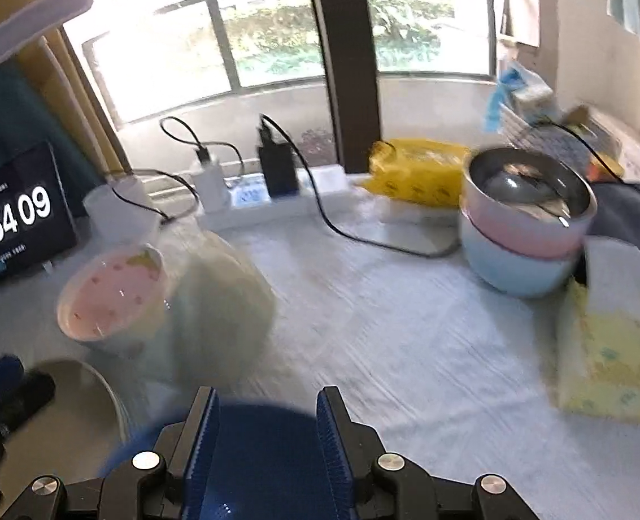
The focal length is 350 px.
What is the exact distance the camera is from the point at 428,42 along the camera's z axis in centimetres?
166.0

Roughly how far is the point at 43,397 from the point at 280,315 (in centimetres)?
21.2

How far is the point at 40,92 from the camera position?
0.997 ft

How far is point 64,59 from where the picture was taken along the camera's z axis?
11.65 inches

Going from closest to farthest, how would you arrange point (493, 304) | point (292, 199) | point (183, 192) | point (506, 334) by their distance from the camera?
point (506, 334), point (493, 304), point (292, 199), point (183, 192)

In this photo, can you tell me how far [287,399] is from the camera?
24.4cm

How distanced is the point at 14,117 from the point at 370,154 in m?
0.535

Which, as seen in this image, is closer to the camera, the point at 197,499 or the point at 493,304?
the point at 197,499

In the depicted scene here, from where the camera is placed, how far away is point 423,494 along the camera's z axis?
0.063 metres

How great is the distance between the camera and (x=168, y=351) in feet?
0.590

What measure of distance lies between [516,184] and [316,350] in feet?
0.759

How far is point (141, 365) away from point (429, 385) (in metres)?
0.248

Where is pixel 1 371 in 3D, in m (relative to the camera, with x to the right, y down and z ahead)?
(-0.171, 0.056, 0.122)

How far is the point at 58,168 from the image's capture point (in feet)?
1.274

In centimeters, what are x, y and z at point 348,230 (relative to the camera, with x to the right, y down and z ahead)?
(3.1, -3.3, 38.3)

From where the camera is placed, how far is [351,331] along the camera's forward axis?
28.5 cm

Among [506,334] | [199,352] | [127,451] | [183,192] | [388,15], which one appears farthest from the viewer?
[388,15]

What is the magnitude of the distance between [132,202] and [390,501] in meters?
0.424

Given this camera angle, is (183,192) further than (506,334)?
Yes

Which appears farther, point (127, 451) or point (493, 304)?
point (493, 304)

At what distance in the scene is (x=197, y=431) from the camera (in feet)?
0.270

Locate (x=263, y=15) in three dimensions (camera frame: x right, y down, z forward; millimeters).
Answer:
(-235, -1307, 1495)

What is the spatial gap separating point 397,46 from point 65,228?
6.286 feet
